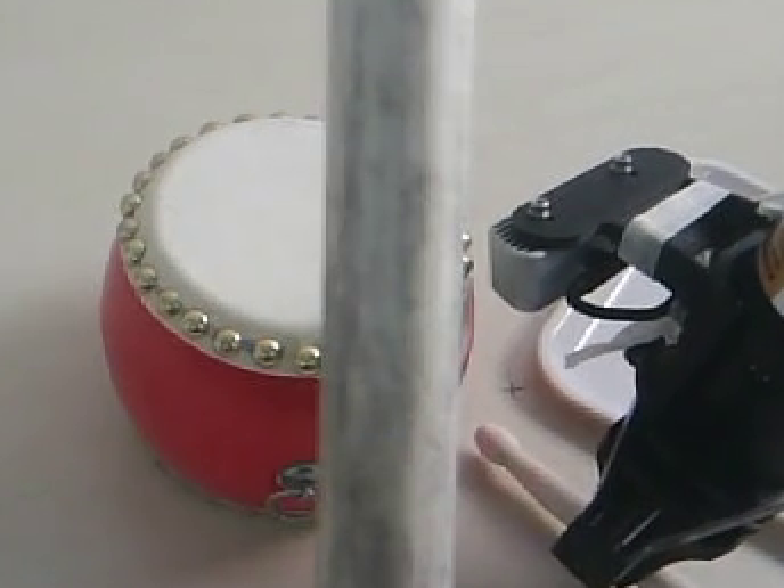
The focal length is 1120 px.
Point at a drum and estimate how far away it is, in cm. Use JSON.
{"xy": [213, 274], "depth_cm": 36.2}
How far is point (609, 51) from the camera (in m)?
0.65
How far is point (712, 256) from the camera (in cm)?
33.8
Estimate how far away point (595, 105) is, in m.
0.62
